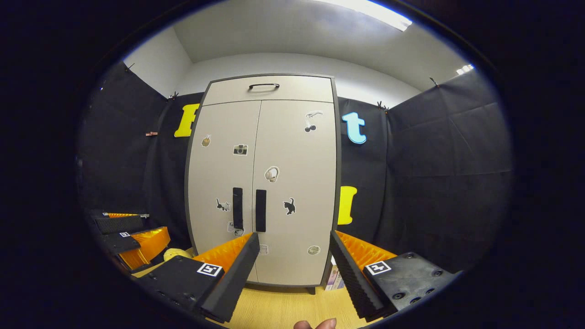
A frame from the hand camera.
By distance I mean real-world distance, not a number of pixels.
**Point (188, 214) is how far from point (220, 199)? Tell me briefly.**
The distance of point (220, 199) from point (188, 214) is about 16.5 cm.

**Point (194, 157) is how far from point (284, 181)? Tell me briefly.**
The distance of point (284, 181) from point (194, 157) is about 33.2 cm.

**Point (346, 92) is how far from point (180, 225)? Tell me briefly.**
The distance of point (180, 225) from point (346, 92) is about 175.2 cm.

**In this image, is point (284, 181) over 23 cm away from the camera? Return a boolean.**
True

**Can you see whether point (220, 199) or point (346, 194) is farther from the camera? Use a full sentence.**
Of the pair point (220, 199) and point (346, 194), the one farther out is point (346, 194).

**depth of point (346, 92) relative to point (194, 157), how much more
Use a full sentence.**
In this image, point (346, 92) is behind point (194, 157) by roughly 65.5 cm.

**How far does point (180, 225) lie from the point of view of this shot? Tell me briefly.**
The z-distance from the camera to point (180, 225) is 68.0 cm.

